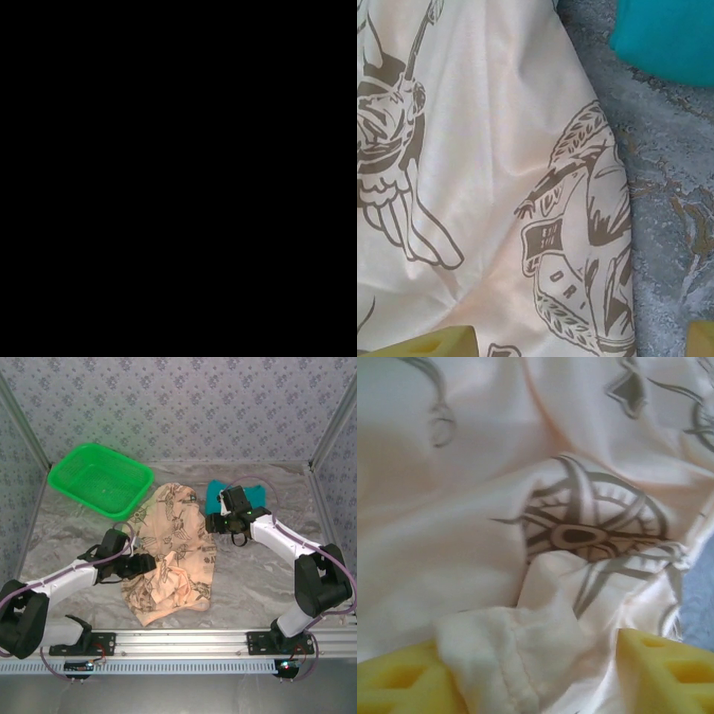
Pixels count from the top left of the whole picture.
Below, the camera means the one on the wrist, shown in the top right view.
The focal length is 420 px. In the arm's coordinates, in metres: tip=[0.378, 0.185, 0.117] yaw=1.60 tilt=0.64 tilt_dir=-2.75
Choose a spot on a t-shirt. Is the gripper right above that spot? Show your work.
T-shirt: at (449, 144)
Where the gripper would land: (635, 297)
Error right in the image ~ -0.082 m
Error up in the image ~ 0.071 m
Image right, in the arm's axes = (cos(yaw), sin(yaw)) = (cos(1.60), sin(1.60)) = (-0.029, 1.000)
Image up, in the arm's axes = (-sin(yaw), cos(yaw)) = (-1.000, -0.029)
Move = error right * image right + error up * image up = -0.082 * (-0.029, 1.000) + 0.071 * (-1.000, -0.029) = (-0.069, -0.084) m
Goal = tip + move = (0.378, 0.185) + (-0.069, -0.084) = (0.309, 0.101) m
Length of the move = sqrt((-0.069)**2 + (-0.084)**2) = 0.109 m
Lined up (within 0.02 m)? 0.109 >= 0.02, so no
